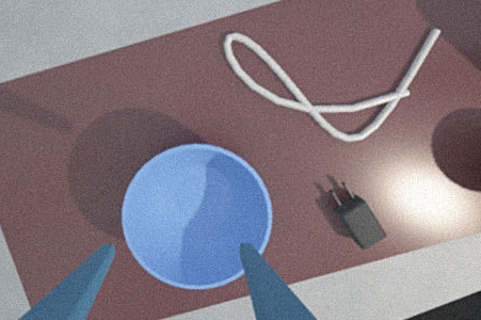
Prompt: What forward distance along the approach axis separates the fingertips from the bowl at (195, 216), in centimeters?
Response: 11.0 cm in the pointing direction.

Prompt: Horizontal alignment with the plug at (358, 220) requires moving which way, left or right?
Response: Right.

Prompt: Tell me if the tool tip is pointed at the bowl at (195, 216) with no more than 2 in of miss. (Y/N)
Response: Y.

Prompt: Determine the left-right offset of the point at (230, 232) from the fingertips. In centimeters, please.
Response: That's 4.0 cm right.

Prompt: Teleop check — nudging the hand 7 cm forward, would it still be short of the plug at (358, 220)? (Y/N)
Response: Y.

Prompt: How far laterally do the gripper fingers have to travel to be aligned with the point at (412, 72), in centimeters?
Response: Roughly 19.5 cm right for the point at (412, 72).

